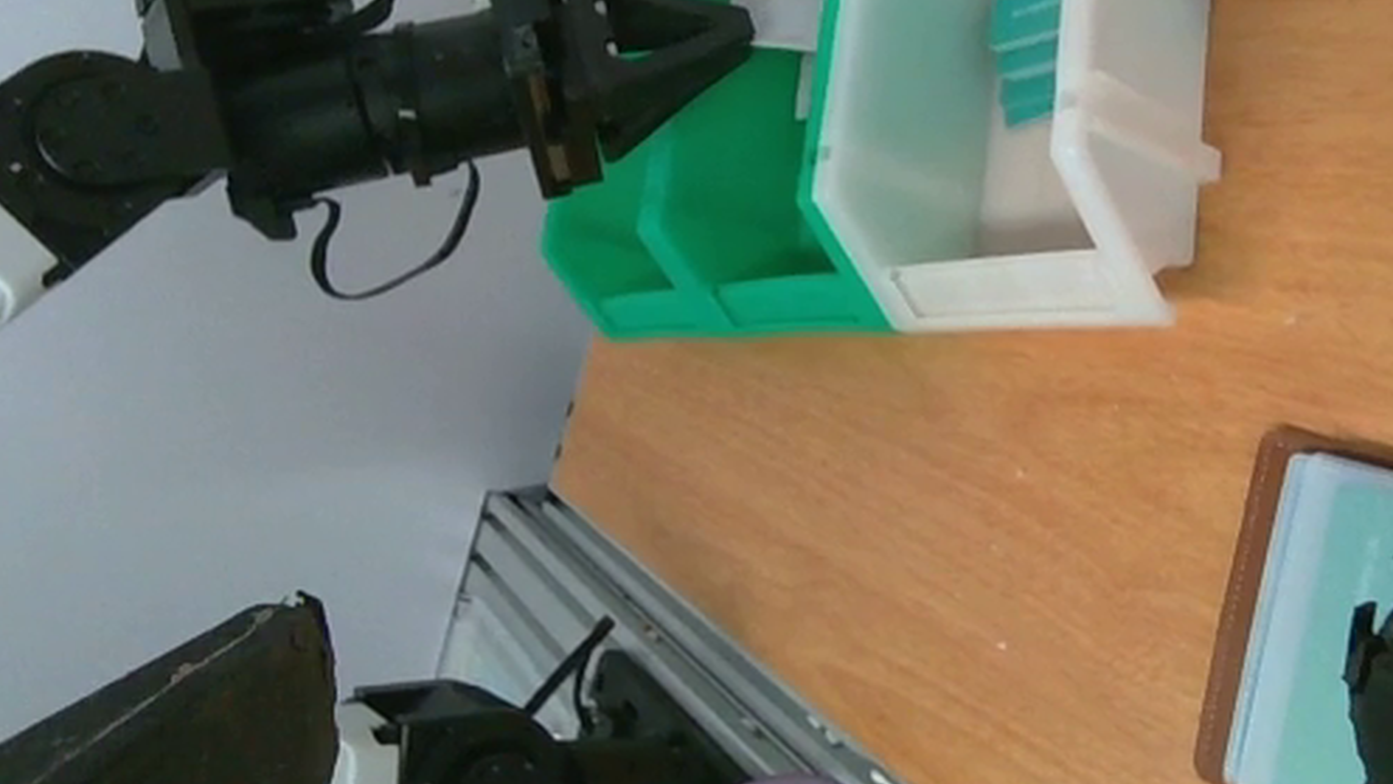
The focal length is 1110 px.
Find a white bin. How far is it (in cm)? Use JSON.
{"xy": [973, 223], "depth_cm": 44.0}
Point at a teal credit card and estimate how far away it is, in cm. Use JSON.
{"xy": [1380, 535], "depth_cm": 28.8}
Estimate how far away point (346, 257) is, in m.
0.676
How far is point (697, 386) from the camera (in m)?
0.586
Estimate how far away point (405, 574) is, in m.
0.736
